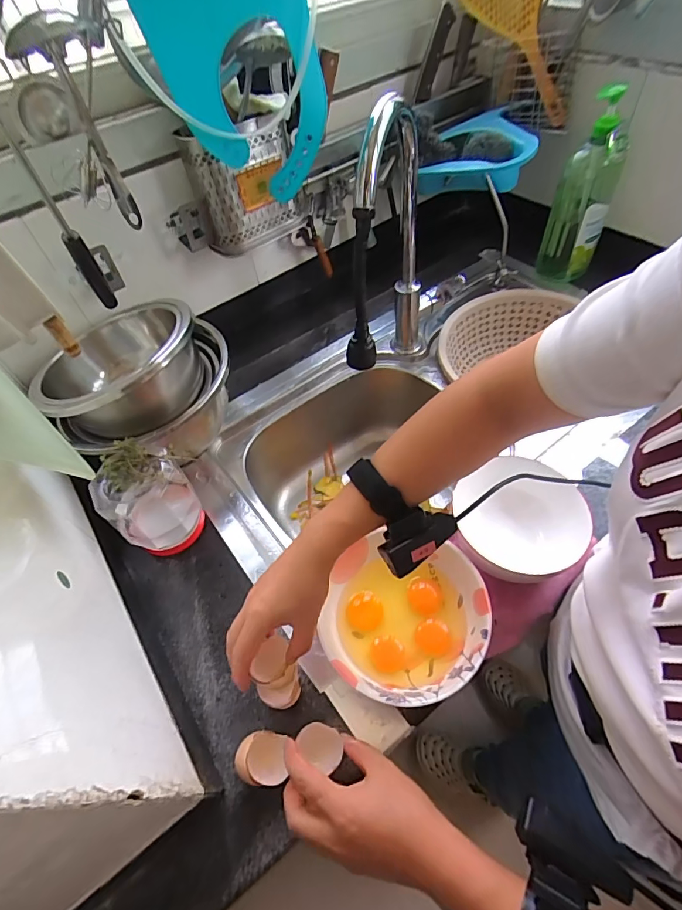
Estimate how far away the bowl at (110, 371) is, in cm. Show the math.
Edge pixels: (30, 399), (194, 317)
True span ≈ 25.9 cm
Span in pixels = √((194 − 30)² + (399 − 317)²) = 183 px
Focal length ≈ 440 px
Depth = focal length × true span / span in pixels = 440 × 25.9 / 183 = 62.3 cm
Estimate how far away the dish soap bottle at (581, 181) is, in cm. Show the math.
Edge pixels: (619, 82), (555, 281)
True span ≈ 36.6 cm
Span in pixels = √((619 − 555)² + (281 − 82)²) = 209 px
Depth = focal length × true span / span in pixels = 440 × 36.6 / 209 = 77.1 cm
